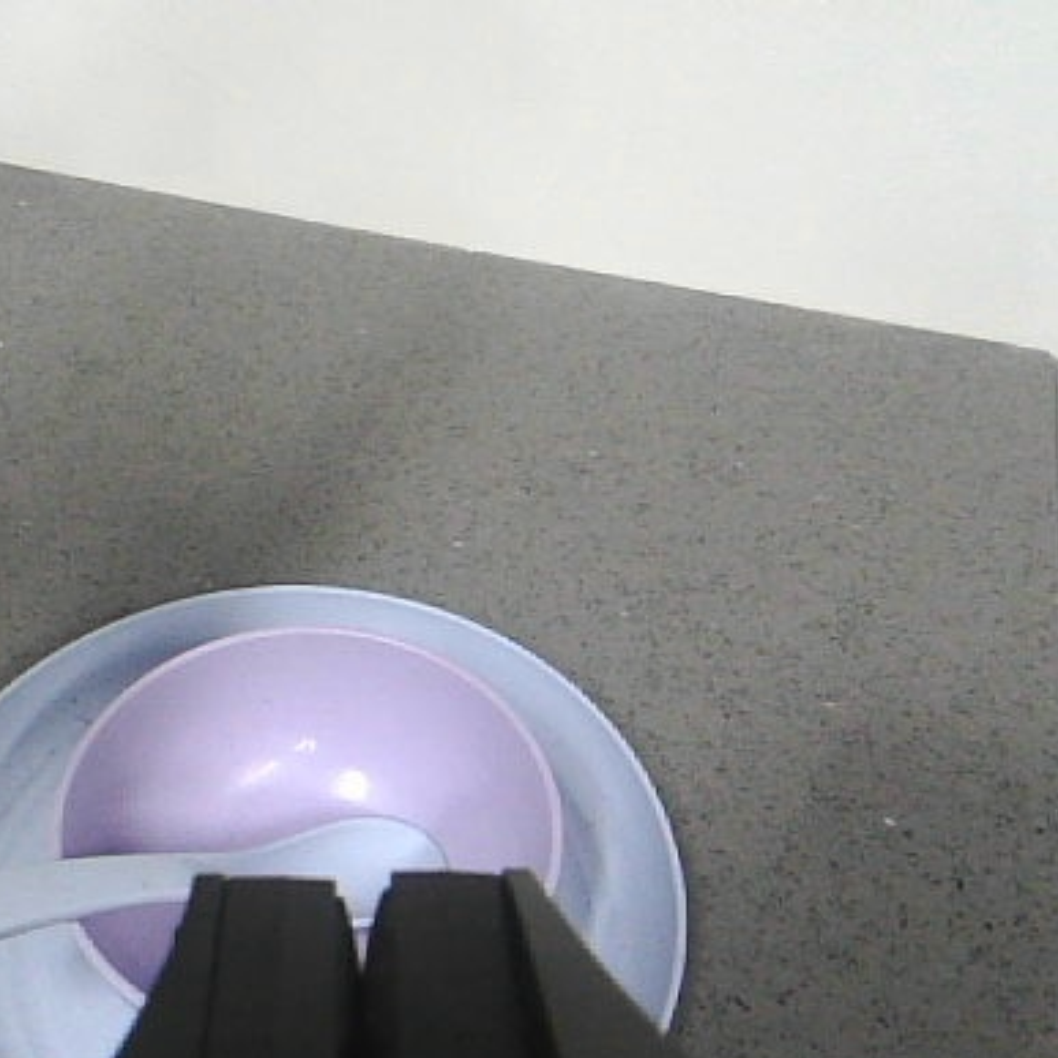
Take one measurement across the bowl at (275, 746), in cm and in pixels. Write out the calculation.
Physical size ≈ 12.6 cm
Endpoints: (88, 734), (549, 765)
Size in the image = √((549 - 88)² + (765 - 734)²) = 462 px
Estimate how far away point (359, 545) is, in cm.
51.7
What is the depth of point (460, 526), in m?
0.53
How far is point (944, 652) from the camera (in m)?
0.48
